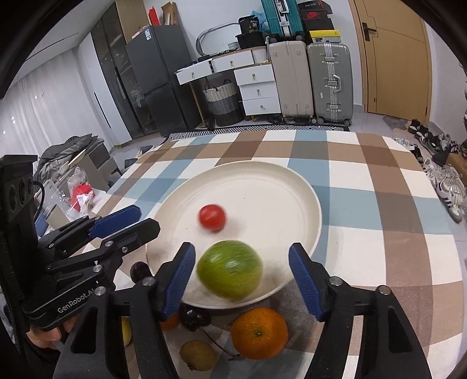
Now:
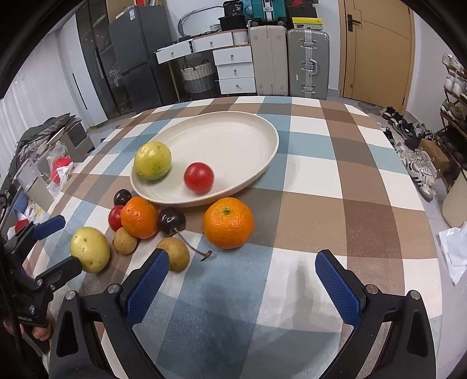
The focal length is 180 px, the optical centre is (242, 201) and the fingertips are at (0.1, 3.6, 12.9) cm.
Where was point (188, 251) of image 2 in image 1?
[214, 352]
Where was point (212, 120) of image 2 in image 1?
[238, 171]
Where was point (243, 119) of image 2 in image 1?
[274, 171]
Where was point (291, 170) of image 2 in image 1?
[333, 250]
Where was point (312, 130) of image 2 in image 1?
[354, 183]
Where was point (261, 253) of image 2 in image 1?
[295, 358]
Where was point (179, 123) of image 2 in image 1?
[199, 175]
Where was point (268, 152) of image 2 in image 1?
[308, 227]
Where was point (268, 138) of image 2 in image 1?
[307, 206]
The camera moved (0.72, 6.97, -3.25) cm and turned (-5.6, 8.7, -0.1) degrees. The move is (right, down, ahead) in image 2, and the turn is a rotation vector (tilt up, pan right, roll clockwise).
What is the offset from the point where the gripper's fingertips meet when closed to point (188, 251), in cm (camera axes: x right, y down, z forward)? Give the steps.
In image 1: (214, 352)
Lens distortion: too large to triangulate
Estimated depth ≈ 14.1 cm
Right of the camera ≈ -4.5 cm
Down from the camera ≈ 4.2 cm
Offset = (right, down, depth) - fingertips = (-4.5, 4.2, 14.1) - (0.1, 3.6, 12.9) = (-4.6, 0.6, 1.2) cm
Between the fingers? maybe
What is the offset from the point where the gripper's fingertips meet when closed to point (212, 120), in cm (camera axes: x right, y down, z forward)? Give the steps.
In image 1: (238, 171)
Lens distortion: too large to triangulate
Estimated depth ≈ 28.0 cm
Right of the camera ≈ -5.0 cm
Down from the camera ≈ -13.9 cm
Offset = (right, down, depth) - fingertips = (-5.0, -13.9, 28.0) - (0.1, 3.6, 12.9) = (-5.1, -17.5, 15.1) cm
Between the fingers? no
